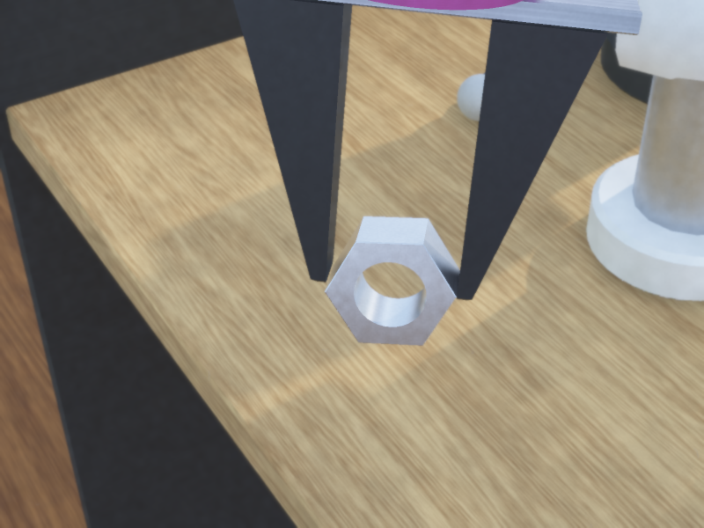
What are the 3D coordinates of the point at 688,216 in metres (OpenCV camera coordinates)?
(0.202, -0.029, 0.706)

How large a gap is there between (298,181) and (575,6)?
85mm

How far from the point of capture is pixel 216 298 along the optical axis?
0.725 m

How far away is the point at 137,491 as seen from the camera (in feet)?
4.002

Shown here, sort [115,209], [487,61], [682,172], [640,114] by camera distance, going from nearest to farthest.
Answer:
[487,61], [682,172], [115,209], [640,114]

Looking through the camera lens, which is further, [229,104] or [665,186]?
[229,104]

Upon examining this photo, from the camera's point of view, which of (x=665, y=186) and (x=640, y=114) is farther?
(x=640, y=114)

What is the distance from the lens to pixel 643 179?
719 millimetres

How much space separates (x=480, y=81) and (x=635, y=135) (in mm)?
120

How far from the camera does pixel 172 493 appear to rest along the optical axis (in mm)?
1252

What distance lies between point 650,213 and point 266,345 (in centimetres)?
24.8

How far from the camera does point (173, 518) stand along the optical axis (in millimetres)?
1277

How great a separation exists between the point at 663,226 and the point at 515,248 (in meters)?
0.095

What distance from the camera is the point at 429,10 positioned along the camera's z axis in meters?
0.291

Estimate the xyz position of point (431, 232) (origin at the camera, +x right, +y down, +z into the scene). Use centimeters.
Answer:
(2.2, -0.9, 33.1)

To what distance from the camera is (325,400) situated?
658 millimetres

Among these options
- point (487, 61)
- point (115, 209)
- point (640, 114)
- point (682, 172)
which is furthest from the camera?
point (640, 114)

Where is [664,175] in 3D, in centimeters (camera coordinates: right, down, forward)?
(18.6, -5.3, 69.9)

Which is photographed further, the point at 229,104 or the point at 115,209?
the point at 229,104

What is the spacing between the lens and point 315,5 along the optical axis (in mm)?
293

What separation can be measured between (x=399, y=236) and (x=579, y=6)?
0.079 meters

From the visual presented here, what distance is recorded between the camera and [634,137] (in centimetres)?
85.7

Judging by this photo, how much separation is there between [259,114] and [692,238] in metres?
0.339
